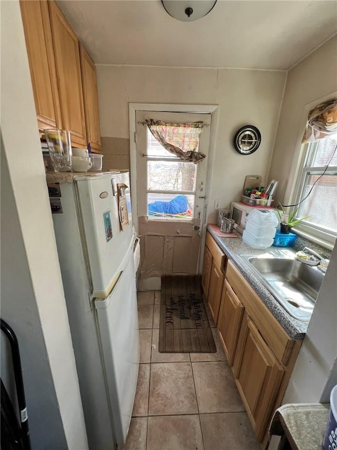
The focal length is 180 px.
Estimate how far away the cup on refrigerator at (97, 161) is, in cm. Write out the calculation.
Endpoints: (95, 153), (95, 171)
True size: about 12.4 cm
Size in the image = 171 - 153 = 18 px
Depth = focal length * true size / size in the image = 180 * 12.4 / 18 = 124.0 cm
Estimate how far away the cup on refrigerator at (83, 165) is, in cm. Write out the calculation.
Endpoints: (72, 164), (92, 164)
True size: about 9.9 cm
Size in the image = 92 - 72 = 20 px
Depth = focal length * true size / size in the image = 180 * 9.9 / 20 = 89.1 cm
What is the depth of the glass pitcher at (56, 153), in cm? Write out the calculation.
Endpoints: (56, 129), (61, 171)
True size: about 18.5 cm
Size in the image = sqrt((61 - 56)^2 + (171 - 129)^2) = 42 px
Depth = focal length * true size / size in the image = 180 * 18.5 / 42 = 79.3 cm
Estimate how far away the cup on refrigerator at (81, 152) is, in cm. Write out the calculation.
Endpoints: (71, 151), (88, 153)
True size: about 8.6 cm
Size in the image = sqrt((88 - 71)^2 + (153 - 151)^2) = 17 px
Depth = focal length * true size / size in the image = 180 * 8.6 / 17 = 91.1 cm
